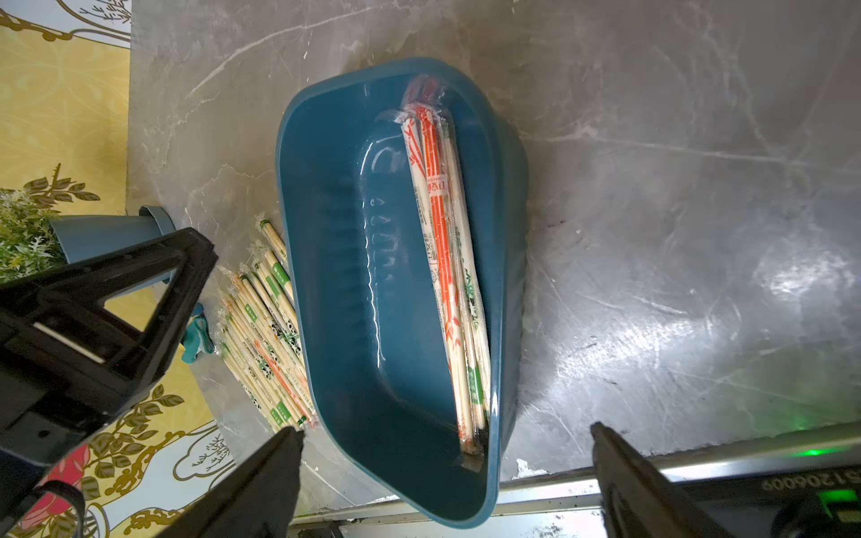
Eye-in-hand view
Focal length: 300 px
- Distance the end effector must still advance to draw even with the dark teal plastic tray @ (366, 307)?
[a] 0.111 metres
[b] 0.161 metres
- b
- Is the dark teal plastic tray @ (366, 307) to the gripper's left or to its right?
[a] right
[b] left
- b
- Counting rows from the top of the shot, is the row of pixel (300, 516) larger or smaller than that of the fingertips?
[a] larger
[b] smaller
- a
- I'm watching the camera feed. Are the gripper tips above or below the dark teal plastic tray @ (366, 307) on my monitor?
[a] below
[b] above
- a
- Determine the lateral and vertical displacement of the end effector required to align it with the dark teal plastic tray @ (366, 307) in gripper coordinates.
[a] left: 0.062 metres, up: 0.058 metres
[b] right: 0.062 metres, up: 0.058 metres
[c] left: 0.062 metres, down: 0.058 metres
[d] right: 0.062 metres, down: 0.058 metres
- c
